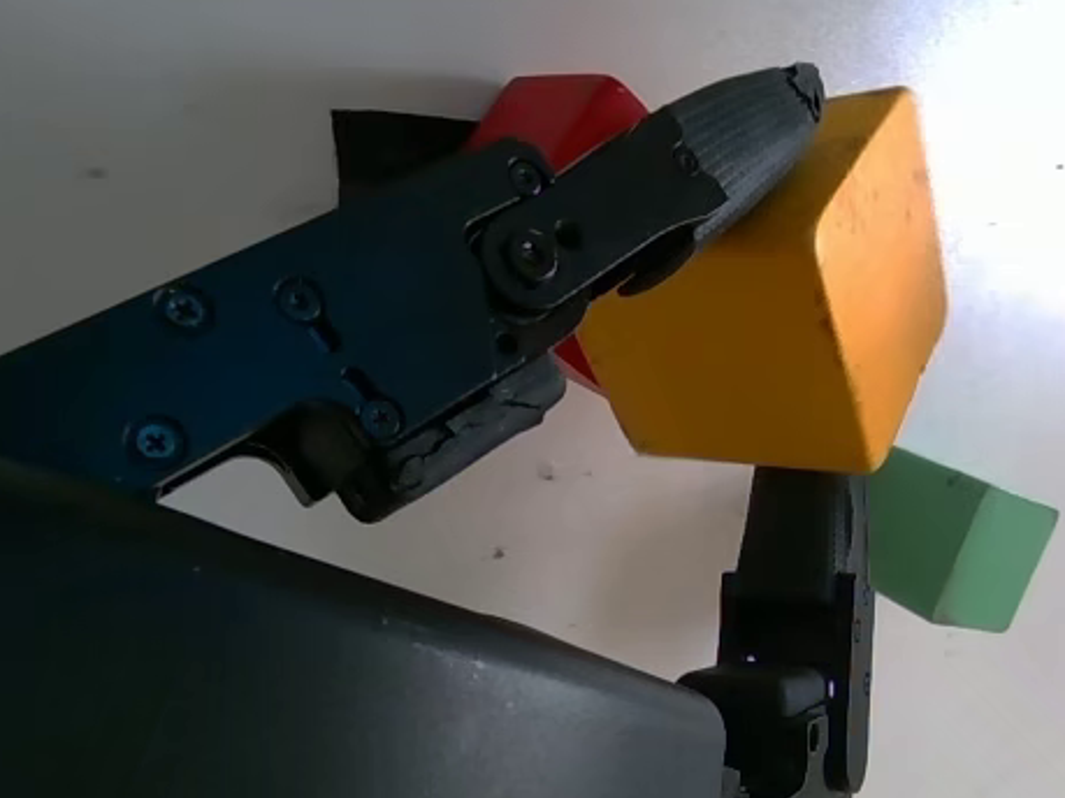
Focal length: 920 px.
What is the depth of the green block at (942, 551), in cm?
27.1
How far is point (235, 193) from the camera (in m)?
0.179
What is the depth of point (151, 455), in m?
0.071
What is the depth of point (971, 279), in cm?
29.7
